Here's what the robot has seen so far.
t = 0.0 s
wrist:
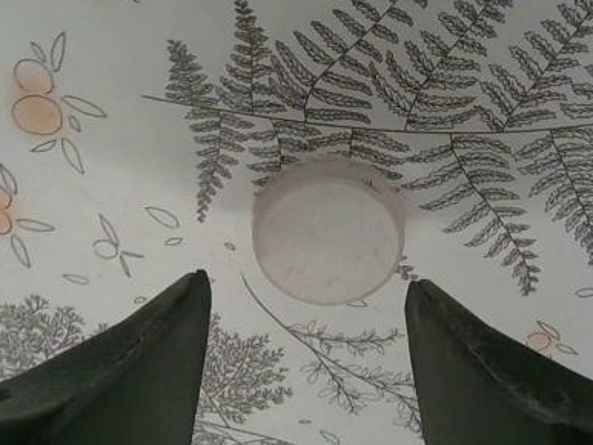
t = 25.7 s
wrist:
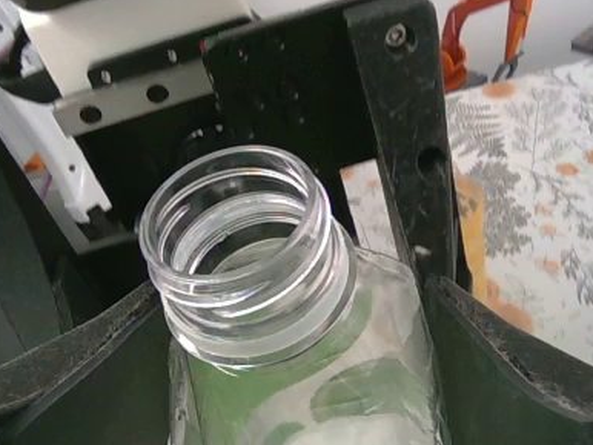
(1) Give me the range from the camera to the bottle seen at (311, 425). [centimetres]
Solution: 11.5 centimetres.
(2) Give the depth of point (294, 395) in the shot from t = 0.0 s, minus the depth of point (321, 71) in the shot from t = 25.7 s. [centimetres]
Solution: 3.6 centimetres.
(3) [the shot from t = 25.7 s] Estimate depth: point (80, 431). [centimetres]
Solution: 8.3 centimetres.
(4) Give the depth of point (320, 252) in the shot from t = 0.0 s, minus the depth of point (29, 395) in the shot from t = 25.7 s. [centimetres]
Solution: 8.0 centimetres.
